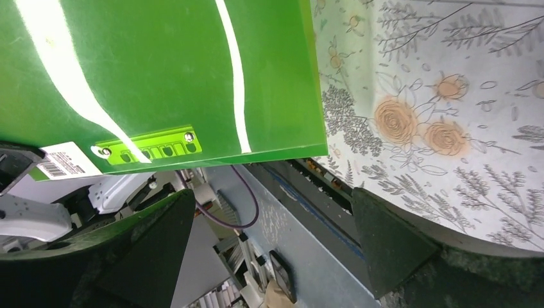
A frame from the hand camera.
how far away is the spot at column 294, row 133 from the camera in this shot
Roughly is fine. 8 inches.
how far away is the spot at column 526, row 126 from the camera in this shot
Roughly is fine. 6 inches.
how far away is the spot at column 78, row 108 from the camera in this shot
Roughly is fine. 9 inches.
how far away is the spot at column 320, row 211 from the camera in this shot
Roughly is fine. 16 inches.
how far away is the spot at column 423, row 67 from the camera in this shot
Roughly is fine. 8 inches.
